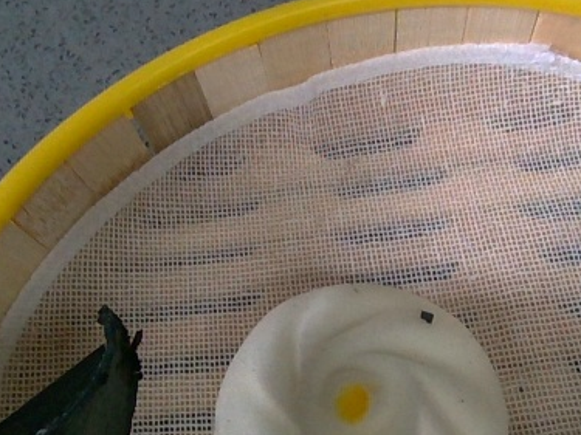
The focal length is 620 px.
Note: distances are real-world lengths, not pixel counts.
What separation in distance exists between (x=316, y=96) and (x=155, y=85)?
0.042m

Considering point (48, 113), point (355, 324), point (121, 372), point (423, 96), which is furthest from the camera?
point (48, 113)

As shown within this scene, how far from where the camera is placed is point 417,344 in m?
0.113

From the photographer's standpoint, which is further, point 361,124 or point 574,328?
point 361,124

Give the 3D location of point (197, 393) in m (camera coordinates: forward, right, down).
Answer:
(0.142, -0.021, 0.040)

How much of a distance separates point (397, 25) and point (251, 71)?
0.038 m

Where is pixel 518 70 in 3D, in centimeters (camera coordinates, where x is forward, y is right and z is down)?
(15.4, 5.8, -3.7)

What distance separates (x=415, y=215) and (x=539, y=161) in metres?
0.036

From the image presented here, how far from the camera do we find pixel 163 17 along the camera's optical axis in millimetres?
241

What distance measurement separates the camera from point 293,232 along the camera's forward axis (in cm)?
15.8

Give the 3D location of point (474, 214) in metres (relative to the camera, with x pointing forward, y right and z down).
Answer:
(0.155, 0.047, -0.001)

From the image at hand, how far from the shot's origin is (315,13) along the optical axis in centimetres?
14.7

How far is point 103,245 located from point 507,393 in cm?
10.0

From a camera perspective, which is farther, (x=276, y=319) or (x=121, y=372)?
(x=276, y=319)

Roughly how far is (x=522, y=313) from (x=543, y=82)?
59 mm

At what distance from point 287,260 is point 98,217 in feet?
0.153

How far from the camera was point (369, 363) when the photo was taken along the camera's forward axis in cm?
10.9

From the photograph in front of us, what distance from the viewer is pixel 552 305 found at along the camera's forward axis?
0.464 feet

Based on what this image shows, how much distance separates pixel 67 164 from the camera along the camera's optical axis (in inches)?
5.51

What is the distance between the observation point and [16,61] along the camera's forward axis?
241mm

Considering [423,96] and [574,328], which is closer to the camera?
[574,328]

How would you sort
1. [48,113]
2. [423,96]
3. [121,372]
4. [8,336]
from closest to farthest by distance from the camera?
[121,372], [8,336], [423,96], [48,113]

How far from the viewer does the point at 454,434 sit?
0.106 metres
